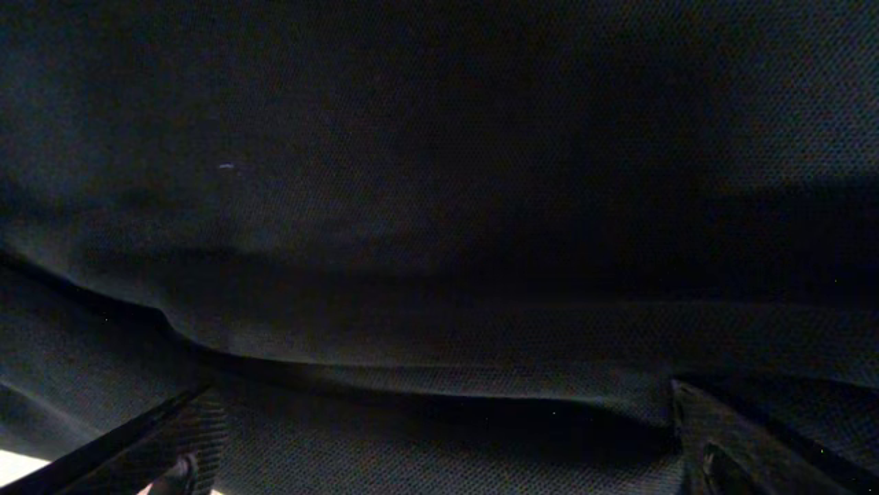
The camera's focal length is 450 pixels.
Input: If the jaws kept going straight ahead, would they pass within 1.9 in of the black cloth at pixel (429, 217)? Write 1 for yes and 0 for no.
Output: 1
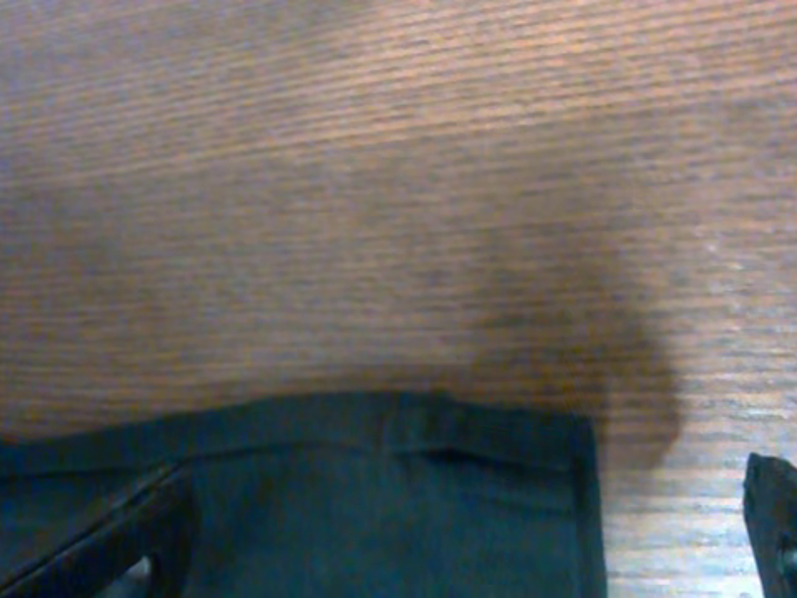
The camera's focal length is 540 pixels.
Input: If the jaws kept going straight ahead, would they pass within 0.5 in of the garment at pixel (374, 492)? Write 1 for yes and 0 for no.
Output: 0
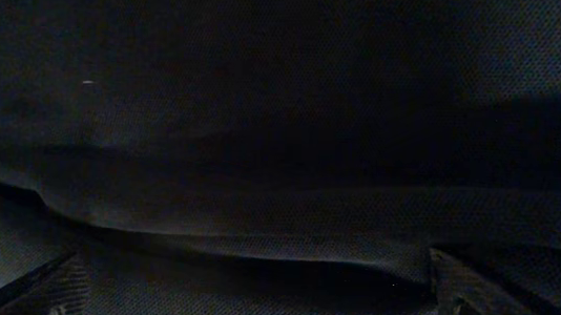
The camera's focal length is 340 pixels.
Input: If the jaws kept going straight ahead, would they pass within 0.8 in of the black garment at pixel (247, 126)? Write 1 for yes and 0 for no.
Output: 0
